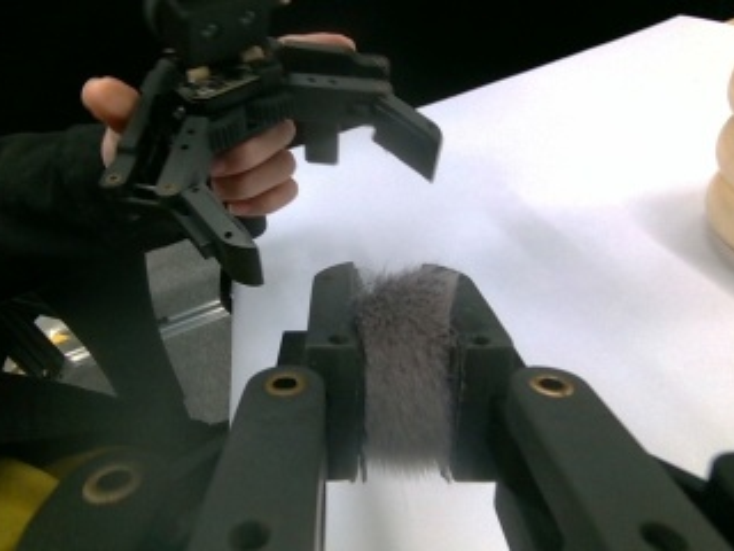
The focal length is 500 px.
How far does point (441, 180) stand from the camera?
1.338ft

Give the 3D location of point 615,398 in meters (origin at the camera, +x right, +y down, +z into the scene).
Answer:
(0.112, 0.056, 0.230)

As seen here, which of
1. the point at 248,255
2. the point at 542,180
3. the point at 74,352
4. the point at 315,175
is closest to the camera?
the point at 248,255

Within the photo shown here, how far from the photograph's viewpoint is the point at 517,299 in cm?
28.9

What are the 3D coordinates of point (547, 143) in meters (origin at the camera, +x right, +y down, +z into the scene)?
(0.145, -0.107, 0.409)

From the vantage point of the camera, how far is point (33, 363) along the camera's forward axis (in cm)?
142.4

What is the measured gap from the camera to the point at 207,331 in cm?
144.7

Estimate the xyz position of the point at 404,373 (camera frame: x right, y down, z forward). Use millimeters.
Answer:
(6, 16, 83)

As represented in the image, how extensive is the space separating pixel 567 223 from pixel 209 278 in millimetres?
1478

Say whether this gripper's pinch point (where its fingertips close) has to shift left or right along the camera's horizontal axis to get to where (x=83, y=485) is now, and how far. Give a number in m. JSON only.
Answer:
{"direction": "left", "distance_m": 0.036}

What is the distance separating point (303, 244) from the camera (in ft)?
1.271

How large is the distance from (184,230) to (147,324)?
32.9cm

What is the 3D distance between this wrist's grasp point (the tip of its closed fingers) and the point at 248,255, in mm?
73

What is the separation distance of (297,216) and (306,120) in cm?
18.8

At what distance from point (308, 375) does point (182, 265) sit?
1.813m

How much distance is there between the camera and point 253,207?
0.272m

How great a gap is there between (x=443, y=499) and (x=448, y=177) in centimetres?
26.2

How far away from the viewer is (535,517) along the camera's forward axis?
0.208 feet

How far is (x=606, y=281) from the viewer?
0.929 feet

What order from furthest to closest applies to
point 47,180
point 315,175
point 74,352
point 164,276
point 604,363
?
point 164,276 → point 74,352 → point 315,175 → point 47,180 → point 604,363

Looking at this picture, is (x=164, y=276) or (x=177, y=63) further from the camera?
(x=164, y=276)

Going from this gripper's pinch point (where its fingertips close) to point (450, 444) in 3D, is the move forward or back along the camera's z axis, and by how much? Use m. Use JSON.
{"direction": "back", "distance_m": 0.030}

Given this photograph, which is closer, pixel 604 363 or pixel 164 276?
pixel 604 363

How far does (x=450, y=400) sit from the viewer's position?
0.082 metres

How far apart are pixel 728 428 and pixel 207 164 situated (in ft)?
0.776

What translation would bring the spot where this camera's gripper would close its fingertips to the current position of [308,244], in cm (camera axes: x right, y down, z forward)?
(-4.9, -3.0, 27.4)
